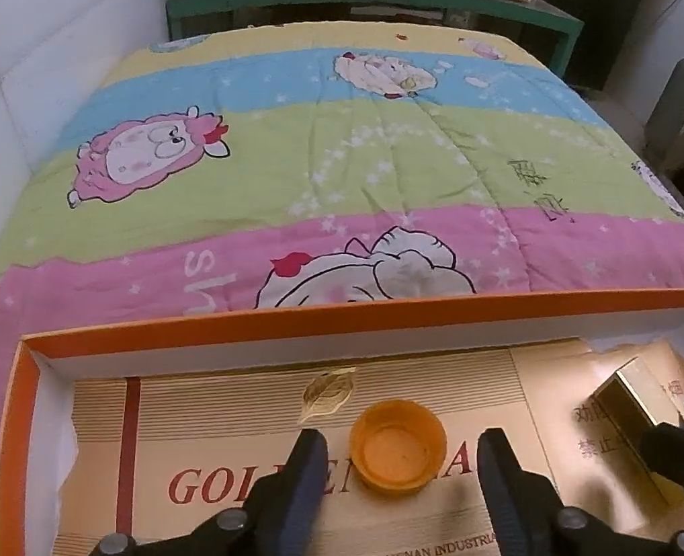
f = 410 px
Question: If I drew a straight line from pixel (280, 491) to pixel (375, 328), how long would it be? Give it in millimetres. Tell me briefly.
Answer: Looks like 63 millimeters.

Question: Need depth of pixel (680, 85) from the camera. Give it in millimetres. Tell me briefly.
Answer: 1010 millimeters, roughly.

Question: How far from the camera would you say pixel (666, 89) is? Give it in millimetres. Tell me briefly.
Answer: 1118 millimeters or so.

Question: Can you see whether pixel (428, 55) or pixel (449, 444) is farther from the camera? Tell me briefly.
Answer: Pixel (428, 55) is further.

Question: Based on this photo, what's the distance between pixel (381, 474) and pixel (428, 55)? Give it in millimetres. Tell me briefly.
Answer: Close to 388 millimeters.

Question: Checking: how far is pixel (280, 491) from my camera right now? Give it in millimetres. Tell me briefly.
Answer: The depth is 86 millimeters.

